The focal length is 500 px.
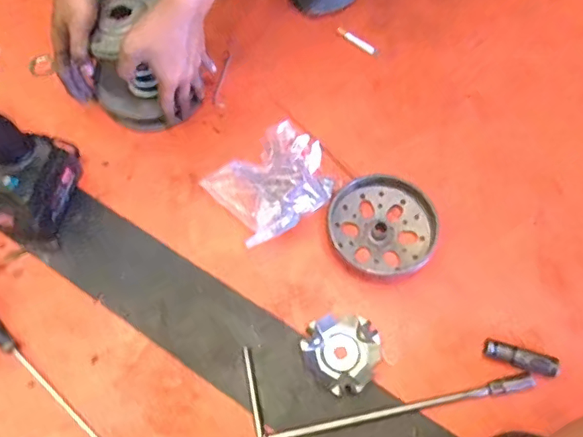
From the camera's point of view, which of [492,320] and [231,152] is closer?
[492,320]

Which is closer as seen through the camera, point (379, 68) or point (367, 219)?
point (367, 219)

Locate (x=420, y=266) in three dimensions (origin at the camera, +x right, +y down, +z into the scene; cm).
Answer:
(15.9, 5.9, 61.6)

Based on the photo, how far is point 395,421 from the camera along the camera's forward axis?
0.549 meters

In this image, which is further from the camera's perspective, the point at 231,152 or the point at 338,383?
the point at 231,152

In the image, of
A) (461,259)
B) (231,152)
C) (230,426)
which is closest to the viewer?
(230,426)

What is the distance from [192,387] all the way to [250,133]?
348 millimetres

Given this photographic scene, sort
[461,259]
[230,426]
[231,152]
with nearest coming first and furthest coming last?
[230,426]
[461,259]
[231,152]

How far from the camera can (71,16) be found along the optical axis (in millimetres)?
590

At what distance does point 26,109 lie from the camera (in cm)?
70.1

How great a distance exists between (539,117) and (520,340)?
0.330 metres

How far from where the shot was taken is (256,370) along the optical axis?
1.862 ft

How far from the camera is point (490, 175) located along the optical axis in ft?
2.219

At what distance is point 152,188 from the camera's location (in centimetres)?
67.0

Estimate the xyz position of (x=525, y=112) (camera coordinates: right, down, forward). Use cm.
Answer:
(33.8, -15.3, 72.5)

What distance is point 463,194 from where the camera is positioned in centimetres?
66.2

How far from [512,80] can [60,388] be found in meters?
0.744

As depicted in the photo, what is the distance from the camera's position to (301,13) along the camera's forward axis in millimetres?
809

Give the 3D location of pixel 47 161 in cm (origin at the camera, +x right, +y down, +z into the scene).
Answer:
(-29.4, -6.9, 60.7)

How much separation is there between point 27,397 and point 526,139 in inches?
28.06

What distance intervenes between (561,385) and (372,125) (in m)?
0.399

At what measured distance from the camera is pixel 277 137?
625 mm

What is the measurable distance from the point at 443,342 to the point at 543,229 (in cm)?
20.7
